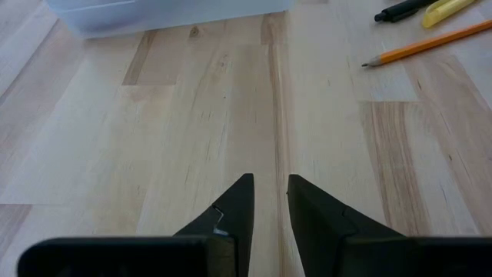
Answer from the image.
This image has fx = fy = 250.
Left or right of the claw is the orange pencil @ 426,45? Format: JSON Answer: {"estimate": "right"}
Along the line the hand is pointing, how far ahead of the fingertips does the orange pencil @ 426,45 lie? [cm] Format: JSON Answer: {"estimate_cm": 11.8}
